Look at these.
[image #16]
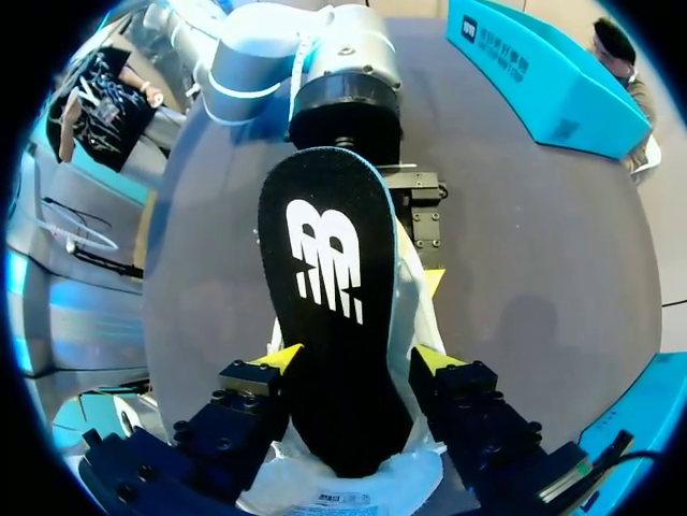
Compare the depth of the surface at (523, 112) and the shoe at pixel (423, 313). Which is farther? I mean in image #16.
The surface at (523, 112)
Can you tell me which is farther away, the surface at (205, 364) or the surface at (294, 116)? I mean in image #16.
The surface at (205, 364)
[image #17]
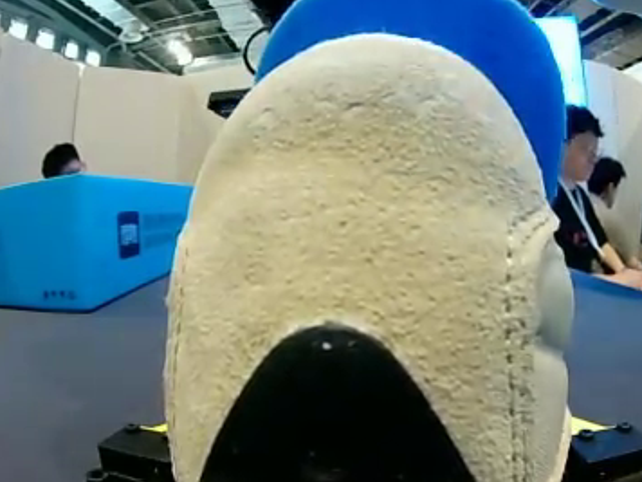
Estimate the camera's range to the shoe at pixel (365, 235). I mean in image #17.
About 50 mm
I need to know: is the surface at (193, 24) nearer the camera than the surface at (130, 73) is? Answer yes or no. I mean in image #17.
No
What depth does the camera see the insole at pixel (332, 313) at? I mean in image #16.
About 103 mm
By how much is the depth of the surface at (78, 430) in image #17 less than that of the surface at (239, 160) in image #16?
122 mm
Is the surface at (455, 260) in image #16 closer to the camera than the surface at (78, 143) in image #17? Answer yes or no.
Yes
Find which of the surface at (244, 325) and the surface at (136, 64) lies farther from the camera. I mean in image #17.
The surface at (136, 64)
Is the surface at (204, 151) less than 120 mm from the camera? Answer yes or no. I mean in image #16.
No
